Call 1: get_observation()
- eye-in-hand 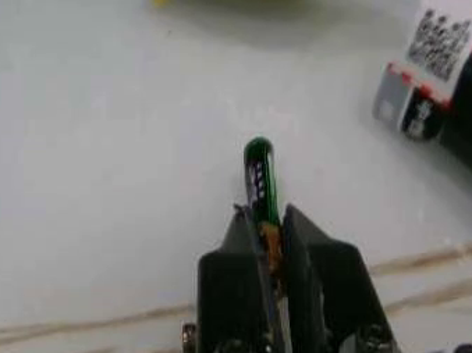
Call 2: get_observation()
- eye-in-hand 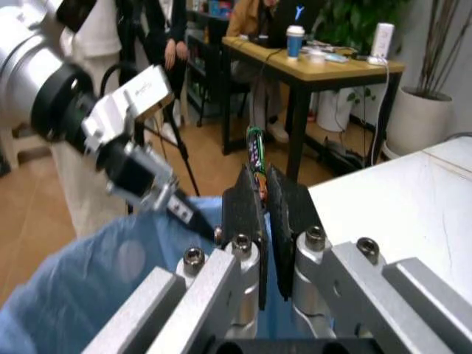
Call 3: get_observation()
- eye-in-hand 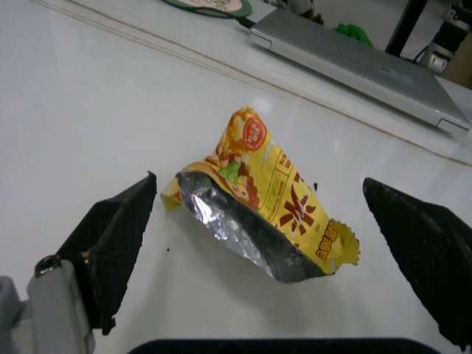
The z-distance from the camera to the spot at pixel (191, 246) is 0.138 m.
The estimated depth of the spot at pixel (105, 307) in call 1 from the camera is 0.128 m.
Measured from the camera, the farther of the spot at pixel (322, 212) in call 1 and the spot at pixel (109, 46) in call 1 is the spot at pixel (109, 46) in call 1.
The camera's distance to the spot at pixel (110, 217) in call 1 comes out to 0.149 m.
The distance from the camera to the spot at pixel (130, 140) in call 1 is 0.172 m.
